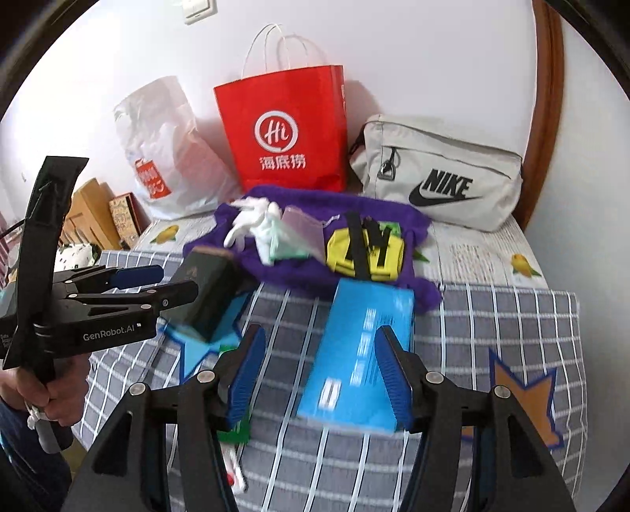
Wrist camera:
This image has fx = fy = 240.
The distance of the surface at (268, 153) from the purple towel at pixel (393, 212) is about 26 cm.
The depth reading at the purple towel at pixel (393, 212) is 40 cm.
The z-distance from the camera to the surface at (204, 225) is 48 cm.
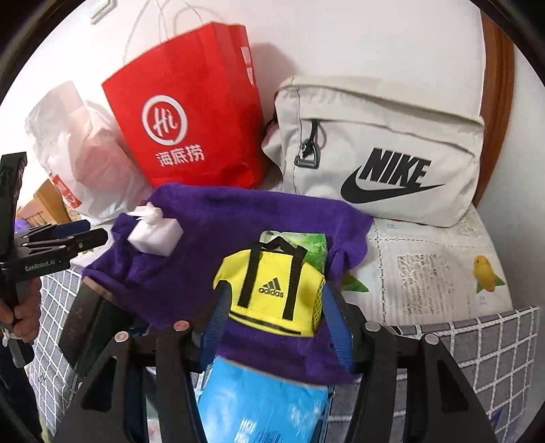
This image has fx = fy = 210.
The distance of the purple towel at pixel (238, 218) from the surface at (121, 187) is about 26 cm.
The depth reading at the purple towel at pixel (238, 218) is 30 cm.
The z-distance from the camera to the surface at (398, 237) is 25 cm.
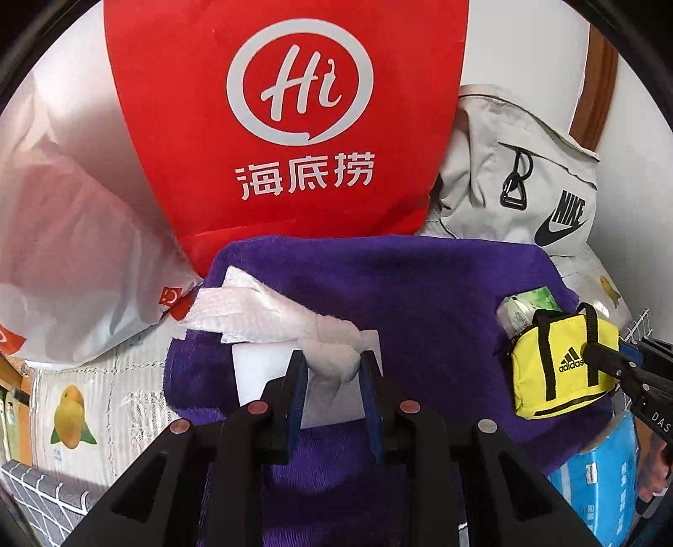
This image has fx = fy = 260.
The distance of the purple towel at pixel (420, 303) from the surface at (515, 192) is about 16 cm.
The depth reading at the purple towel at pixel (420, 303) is 21 cm.
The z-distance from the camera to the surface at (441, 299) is 21 cm.
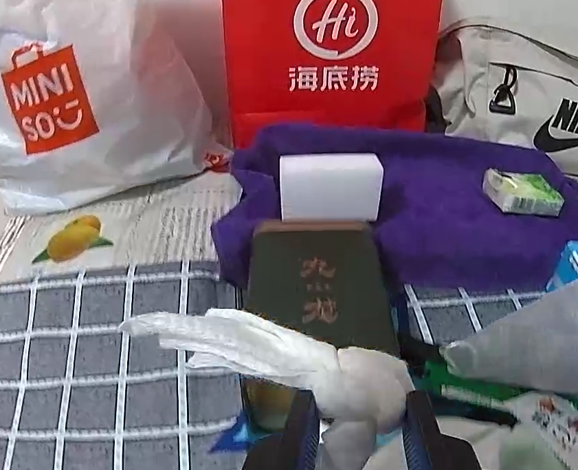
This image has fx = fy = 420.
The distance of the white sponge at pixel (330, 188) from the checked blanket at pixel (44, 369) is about 26 cm.
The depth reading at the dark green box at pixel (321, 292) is 23 cm.
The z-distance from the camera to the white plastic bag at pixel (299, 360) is 13 cm.
